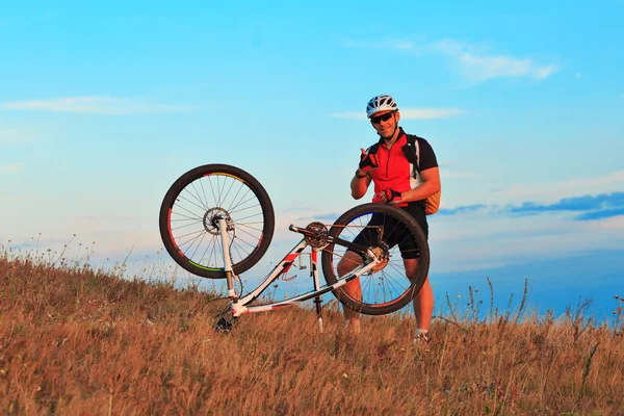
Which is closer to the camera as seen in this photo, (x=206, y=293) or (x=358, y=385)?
(x=358, y=385)

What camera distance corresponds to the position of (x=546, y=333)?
33.6 ft

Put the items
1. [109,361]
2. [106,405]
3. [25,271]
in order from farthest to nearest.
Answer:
[25,271] > [109,361] > [106,405]

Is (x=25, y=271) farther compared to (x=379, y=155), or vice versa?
(x=25, y=271)

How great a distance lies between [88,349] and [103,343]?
0.15 meters

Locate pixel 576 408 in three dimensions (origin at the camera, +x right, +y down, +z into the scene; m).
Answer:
(2.77, 2.10, 7.30)

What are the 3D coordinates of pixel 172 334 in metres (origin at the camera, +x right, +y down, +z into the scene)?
(-1.57, 1.42, 7.84)

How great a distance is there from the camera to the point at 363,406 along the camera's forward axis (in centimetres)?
605

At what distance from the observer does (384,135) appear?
8.74 meters

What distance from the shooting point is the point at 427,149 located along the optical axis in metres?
8.65

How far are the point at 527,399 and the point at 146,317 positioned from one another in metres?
5.10

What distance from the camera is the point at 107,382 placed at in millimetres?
5715

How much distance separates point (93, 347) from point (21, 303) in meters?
3.51

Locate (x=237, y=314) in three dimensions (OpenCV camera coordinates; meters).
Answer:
(-0.91, 1.31, 8.55)

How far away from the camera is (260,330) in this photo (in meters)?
8.76

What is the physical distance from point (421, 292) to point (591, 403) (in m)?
2.33

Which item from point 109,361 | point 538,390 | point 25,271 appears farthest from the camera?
point 25,271

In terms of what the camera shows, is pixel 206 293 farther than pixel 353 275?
Yes

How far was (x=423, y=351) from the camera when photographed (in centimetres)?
839

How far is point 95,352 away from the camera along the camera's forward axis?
6727 mm

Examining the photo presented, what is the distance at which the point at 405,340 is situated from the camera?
8.87 metres

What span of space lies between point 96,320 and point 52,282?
110 inches

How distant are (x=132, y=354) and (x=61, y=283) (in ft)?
17.0
